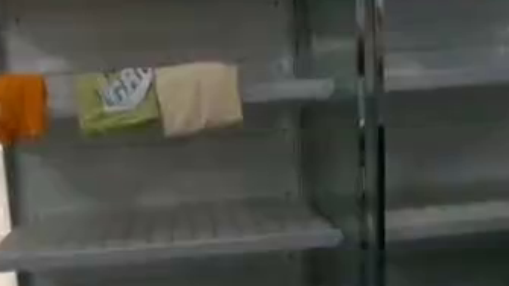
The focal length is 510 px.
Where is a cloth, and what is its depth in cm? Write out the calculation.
Location: (199, 96)
Endpoints: (160, 104), (238, 91)
Apparent size = sqrt((238 - 160)^2 + (104 - 91)^2) = 79 px
Actual size ≈ 18.4 cm
Depth = focal length * actual size / apparent size = 510 * 18.4 / 79 = 118.8 cm
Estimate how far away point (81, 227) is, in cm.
142.7
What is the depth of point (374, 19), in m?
1.060
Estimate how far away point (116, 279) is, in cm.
160.7
